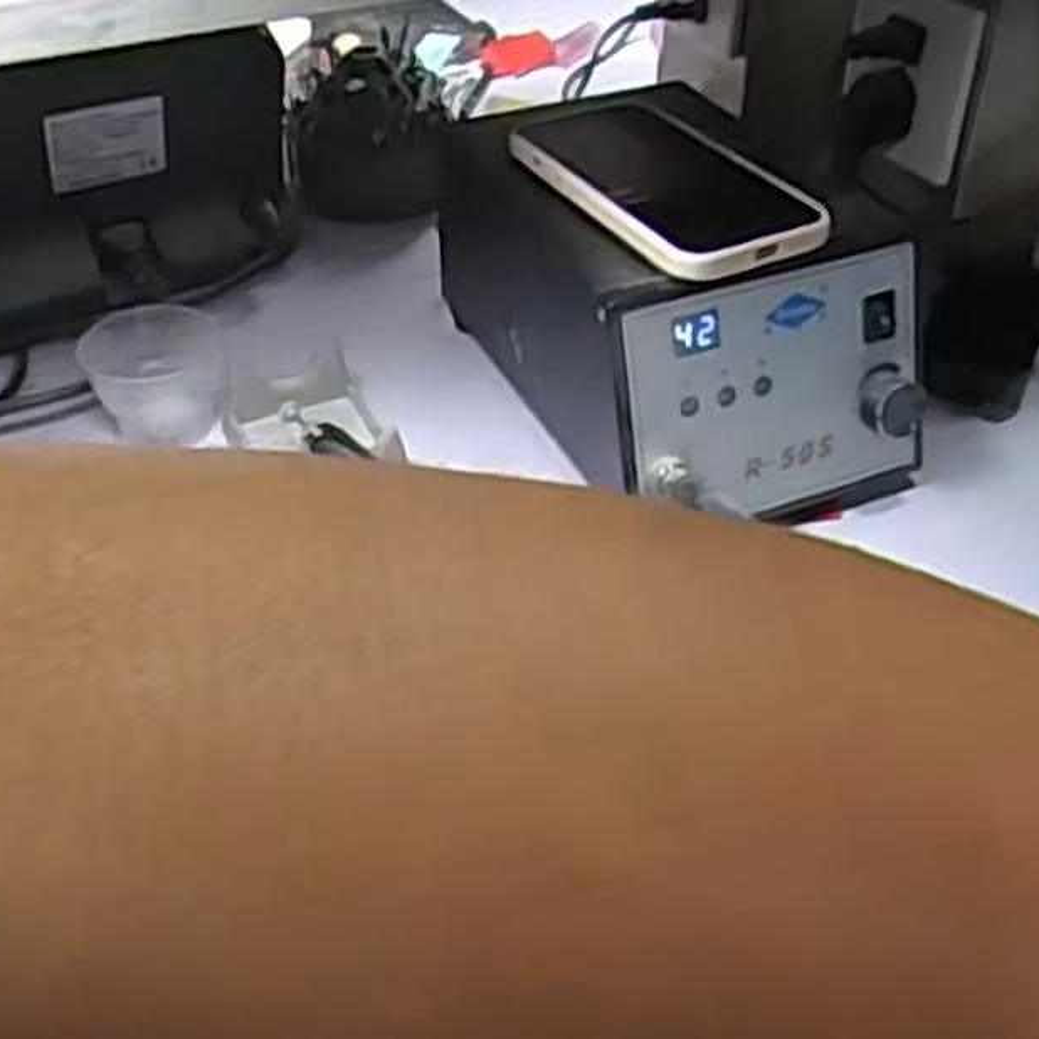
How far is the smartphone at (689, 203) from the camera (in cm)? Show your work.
Opposite edges: (510, 135), (829, 236)
Physical span across the view ~ 14.3 cm
Apparent span = sqrt((829 - 510)**2 + (236 - 135)**2) = 335 px
Focal length ~ 1260 px
Distance = focal length * physical span / apparent span = 1260 * 14.3 / 335 = 53.8 cm
